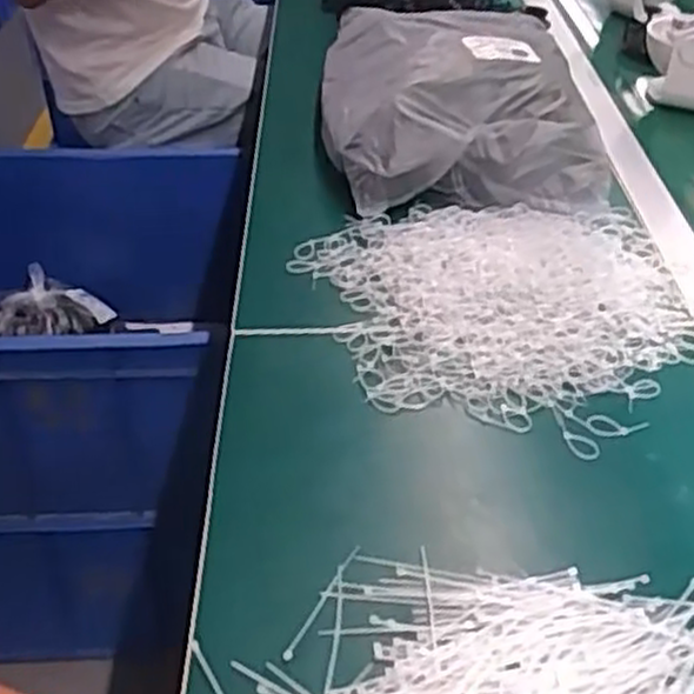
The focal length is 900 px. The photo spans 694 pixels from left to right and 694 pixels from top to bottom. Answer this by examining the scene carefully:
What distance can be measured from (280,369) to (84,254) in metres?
0.70

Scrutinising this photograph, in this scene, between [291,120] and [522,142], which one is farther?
[291,120]

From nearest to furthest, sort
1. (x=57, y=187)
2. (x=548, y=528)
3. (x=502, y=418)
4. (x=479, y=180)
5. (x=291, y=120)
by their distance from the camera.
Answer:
(x=548, y=528), (x=502, y=418), (x=479, y=180), (x=291, y=120), (x=57, y=187)

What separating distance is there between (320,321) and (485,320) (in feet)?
0.40

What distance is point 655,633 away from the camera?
467mm

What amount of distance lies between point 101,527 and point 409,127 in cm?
61.9

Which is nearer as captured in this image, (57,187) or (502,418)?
(502,418)

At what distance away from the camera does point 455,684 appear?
0.45 m

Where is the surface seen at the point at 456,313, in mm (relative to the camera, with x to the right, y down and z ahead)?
(81, -25, 657)

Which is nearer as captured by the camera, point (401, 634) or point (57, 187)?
point (401, 634)

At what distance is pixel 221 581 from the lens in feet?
1.63

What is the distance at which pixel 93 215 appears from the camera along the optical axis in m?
1.22

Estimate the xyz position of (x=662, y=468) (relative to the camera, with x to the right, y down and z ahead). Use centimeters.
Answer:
(19.4, 7.4, 55.4)

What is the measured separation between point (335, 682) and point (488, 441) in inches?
7.35

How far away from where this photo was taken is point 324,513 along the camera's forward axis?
1.742ft

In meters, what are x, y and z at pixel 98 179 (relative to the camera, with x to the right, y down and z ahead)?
(-0.333, -0.226, 1.195)

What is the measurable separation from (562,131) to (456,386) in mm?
316

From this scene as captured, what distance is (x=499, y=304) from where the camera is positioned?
0.66 metres

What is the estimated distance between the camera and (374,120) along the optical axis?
802 mm

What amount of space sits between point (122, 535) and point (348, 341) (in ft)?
1.86

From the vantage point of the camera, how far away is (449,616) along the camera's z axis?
47.9 centimetres

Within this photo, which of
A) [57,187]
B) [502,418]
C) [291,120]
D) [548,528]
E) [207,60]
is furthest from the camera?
[207,60]

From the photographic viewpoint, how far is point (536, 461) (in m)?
0.56
